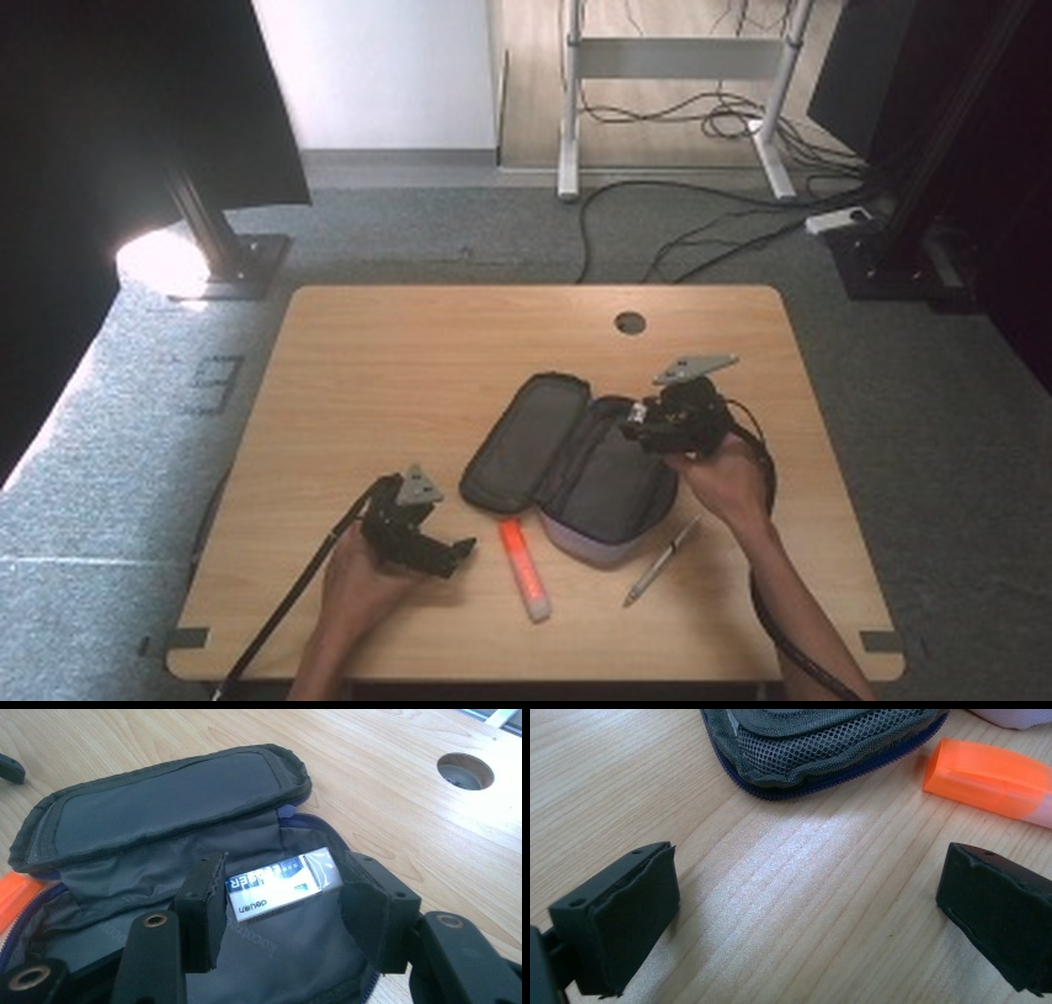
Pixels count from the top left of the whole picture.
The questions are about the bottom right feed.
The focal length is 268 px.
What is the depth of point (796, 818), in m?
0.110
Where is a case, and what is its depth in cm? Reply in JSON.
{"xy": [819, 740], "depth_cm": 10.2}
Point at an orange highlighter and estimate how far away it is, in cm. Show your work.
Location: (984, 779)
Endpoints: (985, 810), (1003, 748)
Size in the image = √((1003 − 985)² + (810 − 748)²) = 65 px
Real size ≈ 2.5 cm
Depth = focal length × real size ÷ size in the image = 268 × 2.5 ÷ 65 = 10.3 cm
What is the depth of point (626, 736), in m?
0.126
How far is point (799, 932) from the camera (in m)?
0.093
